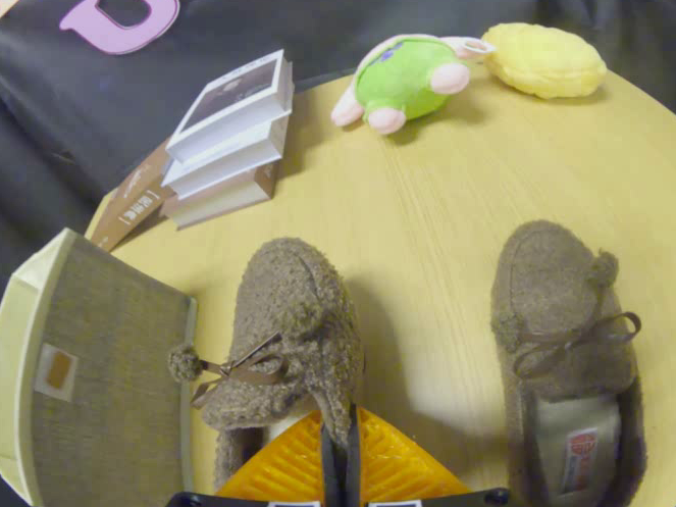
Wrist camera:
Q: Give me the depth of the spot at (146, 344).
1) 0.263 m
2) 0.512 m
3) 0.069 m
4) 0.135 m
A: 1
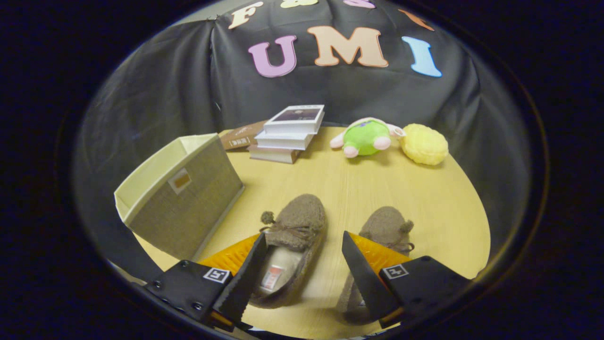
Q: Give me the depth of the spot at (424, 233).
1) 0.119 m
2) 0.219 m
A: 2
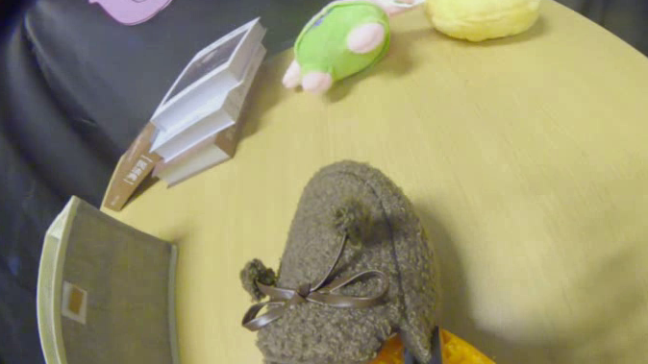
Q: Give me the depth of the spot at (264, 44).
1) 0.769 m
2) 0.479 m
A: 1
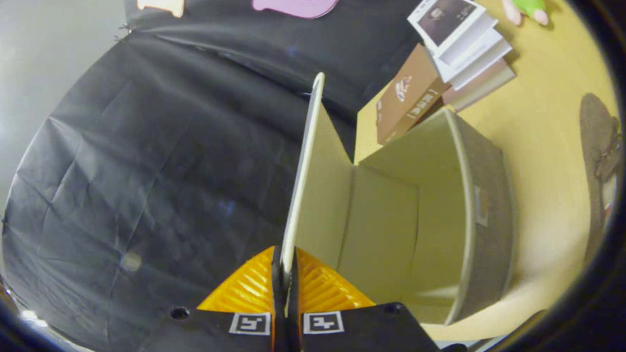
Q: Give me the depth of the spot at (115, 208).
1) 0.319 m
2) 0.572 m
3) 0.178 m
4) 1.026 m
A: 2
